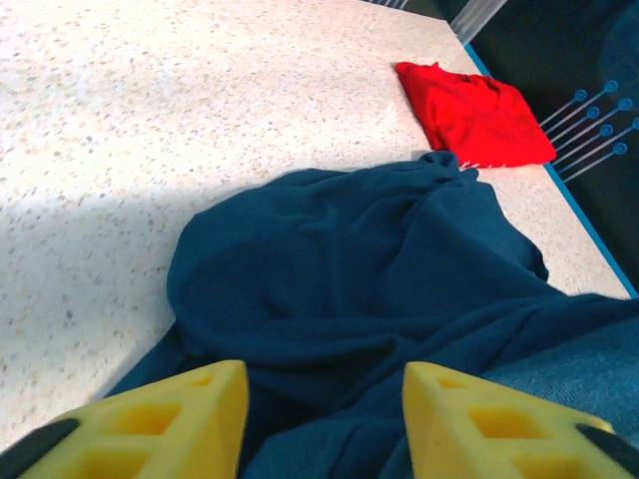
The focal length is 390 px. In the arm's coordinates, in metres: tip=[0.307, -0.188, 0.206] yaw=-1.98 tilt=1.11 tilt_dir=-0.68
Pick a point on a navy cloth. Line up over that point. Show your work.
Navy cloth: pixel (339, 270)
Spot straight below the gripper: (177, 442)
Error right in the image ≈ 0.092 m
Error up in the image ≈ 0.124 m
Image right, in the arm's axes = (cos(yaw), sin(yaw)) = (cos(-1.98), sin(-1.98)) = (-0.398, -0.917)
Image up, in the arm's axes = (-sin(yaw), cos(yaw)) = (0.917, -0.398)
Move = error right × image right + error up × image up = 0.092 × (-0.398, -0.917) + 0.124 × (0.917, -0.398) = (0.077, -0.134) m
New position = tip + move = (0.307, -0.188) + (0.077, -0.134) = (0.384, -0.322) m
Length of the move = √(0.077² + (-0.134)²) = 0.155 m
Lined up already (within 0.02 m)? 0.155 ≥ 0.02, so no
